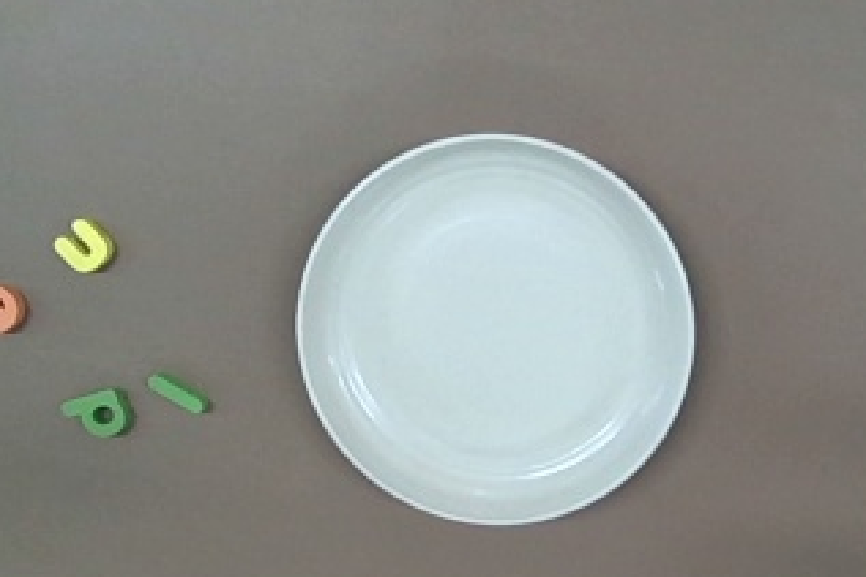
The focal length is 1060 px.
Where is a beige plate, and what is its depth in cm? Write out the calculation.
Pixel: (495, 329)
Edges: (296, 330), (695, 330)
Size in the image = 695 - 296 = 399 px
Physical size ≈ 19.9 cm
Distance from the camera = focal length · physical size / size in the image = 1060 · 19.9 / 399 = 52.9 cm
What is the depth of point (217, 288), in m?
0.553
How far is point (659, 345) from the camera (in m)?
0.536
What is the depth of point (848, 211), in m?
0.532
